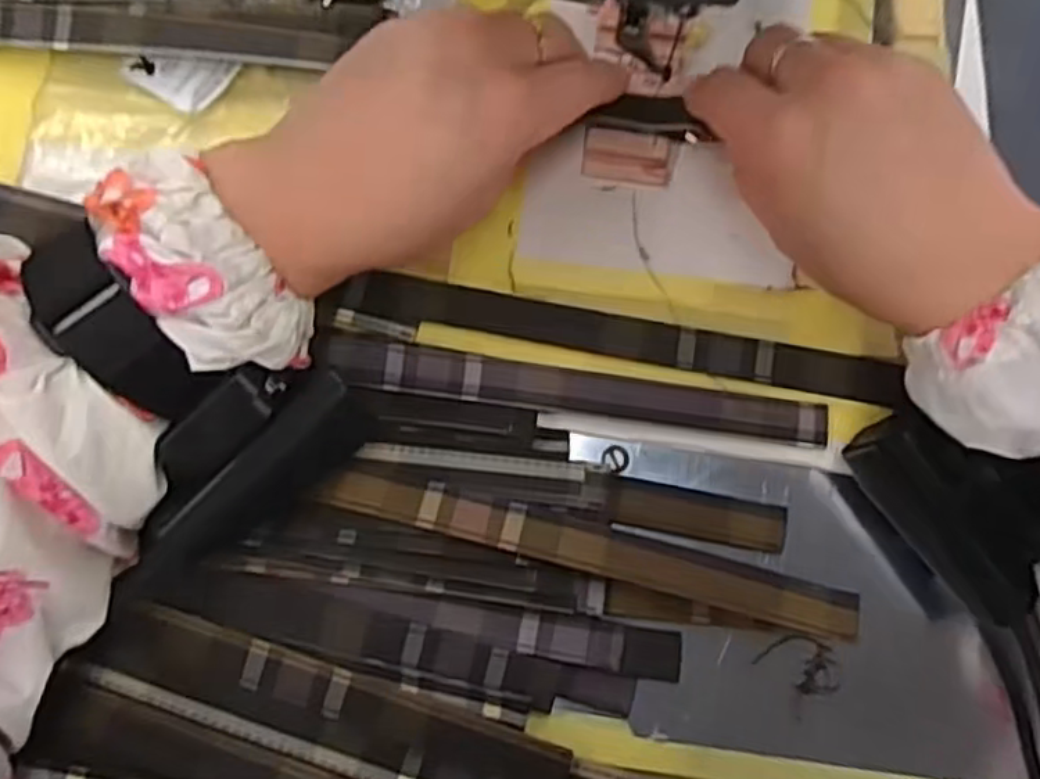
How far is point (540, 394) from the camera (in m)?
0.285
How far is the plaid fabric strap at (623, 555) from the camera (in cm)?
26.6
